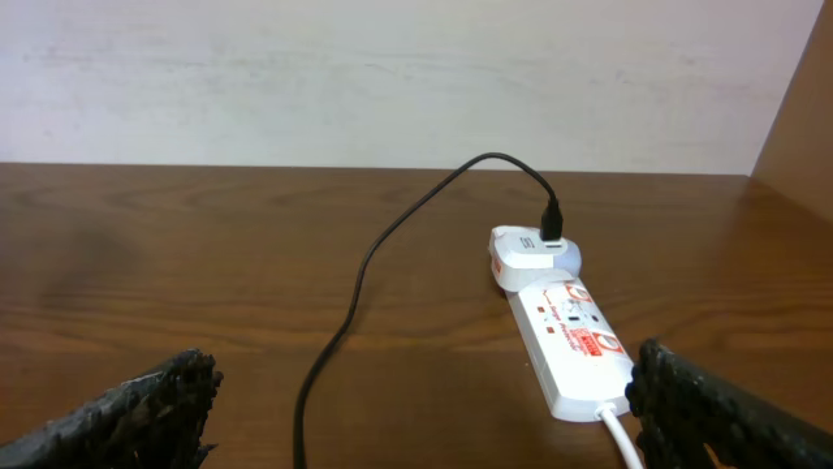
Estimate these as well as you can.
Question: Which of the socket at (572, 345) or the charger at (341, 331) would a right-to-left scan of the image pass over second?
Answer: The charger

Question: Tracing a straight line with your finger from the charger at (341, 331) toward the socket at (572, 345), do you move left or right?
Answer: Right

